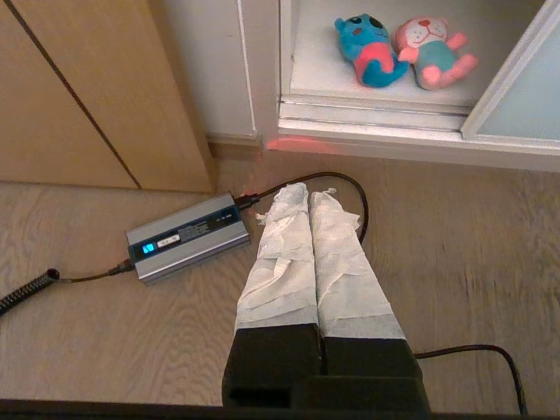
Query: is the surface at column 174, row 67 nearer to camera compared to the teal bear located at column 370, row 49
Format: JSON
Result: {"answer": true}
